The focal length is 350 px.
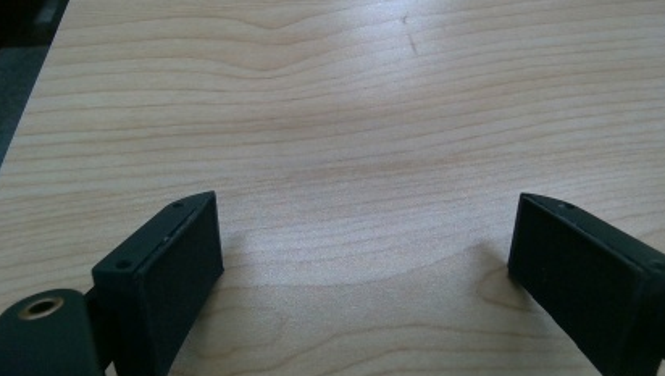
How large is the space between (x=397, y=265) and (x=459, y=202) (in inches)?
1.17

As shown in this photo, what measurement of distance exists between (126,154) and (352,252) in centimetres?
8.5

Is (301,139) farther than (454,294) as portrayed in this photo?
Yes

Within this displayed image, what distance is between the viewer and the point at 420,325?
95mm

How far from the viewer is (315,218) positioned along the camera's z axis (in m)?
0.110

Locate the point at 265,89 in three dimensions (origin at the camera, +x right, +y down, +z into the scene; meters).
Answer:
(-0.026, -0.038, 0.134)

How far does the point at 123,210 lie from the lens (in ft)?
0.365

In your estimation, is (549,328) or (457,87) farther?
(457,87)

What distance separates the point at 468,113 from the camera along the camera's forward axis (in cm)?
12.9

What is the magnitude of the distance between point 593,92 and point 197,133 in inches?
5.89

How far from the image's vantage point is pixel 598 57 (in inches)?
5.60

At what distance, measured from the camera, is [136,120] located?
5.03 inches

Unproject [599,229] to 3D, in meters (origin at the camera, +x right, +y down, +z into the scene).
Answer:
(0.054, 0.008, 0.070)

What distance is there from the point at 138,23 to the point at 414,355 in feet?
0.554

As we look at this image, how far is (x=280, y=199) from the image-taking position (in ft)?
0.371

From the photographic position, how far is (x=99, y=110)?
130 mm

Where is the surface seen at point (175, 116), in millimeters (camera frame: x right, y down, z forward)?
(-58, -26, 129)

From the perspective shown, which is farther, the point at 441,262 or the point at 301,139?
the point at 301,139

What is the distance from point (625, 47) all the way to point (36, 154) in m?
0.231

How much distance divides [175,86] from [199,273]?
0.088 m

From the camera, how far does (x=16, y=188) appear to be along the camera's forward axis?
115mm
